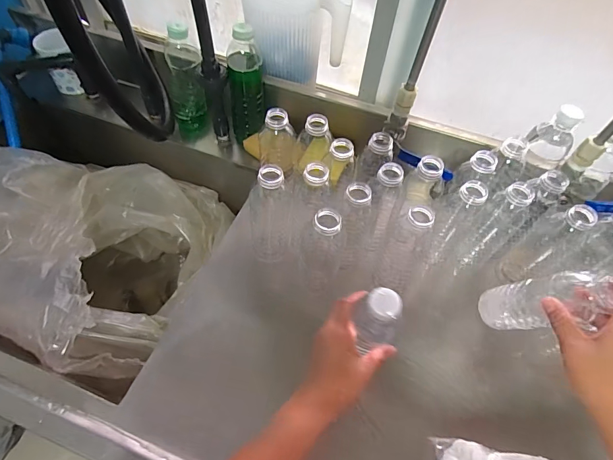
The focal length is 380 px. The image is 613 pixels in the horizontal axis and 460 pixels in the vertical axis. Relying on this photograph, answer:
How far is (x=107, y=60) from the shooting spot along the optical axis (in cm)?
78.0

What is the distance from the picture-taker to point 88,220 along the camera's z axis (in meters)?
0.693

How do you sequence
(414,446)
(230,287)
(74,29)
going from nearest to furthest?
1. (74,29)
2. (414,446)
3. (230,287)

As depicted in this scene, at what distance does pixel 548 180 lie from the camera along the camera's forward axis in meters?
0.489

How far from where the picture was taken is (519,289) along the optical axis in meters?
0.439

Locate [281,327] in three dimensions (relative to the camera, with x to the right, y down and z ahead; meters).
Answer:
(-0.036, 0.144, 0.554)

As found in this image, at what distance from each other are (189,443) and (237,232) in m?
0.292

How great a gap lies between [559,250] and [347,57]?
1.627 ft

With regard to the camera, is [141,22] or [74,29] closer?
[74,29]

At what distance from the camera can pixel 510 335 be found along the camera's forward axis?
0.564 m

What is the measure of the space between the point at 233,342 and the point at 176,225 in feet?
0.811

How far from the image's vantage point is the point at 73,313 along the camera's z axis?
0.559m

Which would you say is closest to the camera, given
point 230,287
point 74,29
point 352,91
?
point 74,29

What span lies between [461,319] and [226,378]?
1.268 ft

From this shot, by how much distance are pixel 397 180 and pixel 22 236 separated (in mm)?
622

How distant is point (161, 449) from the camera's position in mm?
450

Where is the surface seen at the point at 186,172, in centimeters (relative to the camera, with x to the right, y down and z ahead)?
(-24.1, -11.5, 75.8)

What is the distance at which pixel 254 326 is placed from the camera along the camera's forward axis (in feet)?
1.798

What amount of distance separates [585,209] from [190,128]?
25.90 inches

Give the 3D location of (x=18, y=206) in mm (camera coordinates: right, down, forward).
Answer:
(-505, -41, 660)

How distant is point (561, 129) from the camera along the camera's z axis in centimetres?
51.4

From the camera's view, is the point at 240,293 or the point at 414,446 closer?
the point at 414,446

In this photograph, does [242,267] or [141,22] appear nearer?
[242,267]
